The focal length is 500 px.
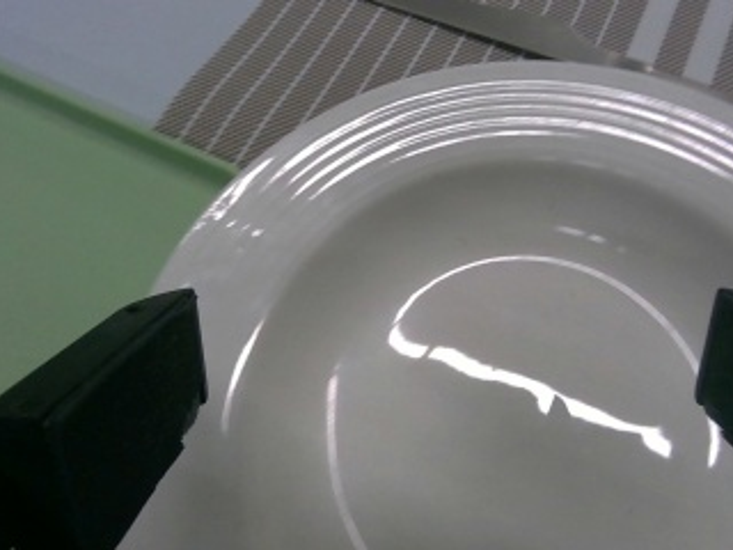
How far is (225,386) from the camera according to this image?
0.421 ft

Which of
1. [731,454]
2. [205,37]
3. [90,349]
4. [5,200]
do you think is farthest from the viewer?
[205,37]

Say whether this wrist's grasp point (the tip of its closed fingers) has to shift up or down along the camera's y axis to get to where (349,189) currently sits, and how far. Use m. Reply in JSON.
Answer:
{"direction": "up", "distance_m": 0.031}

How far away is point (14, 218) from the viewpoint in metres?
0.186

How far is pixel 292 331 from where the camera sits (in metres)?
0.139

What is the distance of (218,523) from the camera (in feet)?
0.386

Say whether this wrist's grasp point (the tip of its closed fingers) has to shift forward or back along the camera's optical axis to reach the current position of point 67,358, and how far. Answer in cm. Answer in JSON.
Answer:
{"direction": "back", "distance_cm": 4.3}

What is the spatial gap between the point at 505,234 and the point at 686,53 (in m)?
0.117

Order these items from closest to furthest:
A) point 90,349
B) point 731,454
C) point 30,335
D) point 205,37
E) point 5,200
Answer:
point 90,349, point 731,454, point 30,335, point 5,200, point 205,37

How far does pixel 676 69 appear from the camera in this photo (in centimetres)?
18.4

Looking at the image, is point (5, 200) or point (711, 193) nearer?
point (711, 193)

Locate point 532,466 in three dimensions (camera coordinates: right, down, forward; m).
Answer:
(0.045, 0.052, 0.132)

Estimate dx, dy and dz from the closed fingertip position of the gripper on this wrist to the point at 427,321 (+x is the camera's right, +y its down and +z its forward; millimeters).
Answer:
(1, 8, 37)

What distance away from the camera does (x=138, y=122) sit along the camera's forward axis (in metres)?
0.195

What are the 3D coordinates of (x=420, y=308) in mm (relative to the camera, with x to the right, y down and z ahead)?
(17, 10, 150)

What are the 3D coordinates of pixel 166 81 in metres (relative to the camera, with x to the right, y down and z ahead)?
(-0.079, -0.077, 0.204)

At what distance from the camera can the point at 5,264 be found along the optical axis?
7.07 inches

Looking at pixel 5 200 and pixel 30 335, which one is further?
pixel 5 200

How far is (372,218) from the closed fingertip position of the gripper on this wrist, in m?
0.044

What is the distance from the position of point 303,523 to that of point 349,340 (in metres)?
0.050

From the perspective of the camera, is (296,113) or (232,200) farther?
(296,113)

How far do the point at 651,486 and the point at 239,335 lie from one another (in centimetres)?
11.7

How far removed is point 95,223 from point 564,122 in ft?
0.528

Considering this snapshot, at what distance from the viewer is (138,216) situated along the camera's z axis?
18.1 cm

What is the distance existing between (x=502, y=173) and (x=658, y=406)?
3.16 inches

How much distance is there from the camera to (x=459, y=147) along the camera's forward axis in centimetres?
14.6

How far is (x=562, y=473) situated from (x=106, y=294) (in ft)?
0.500
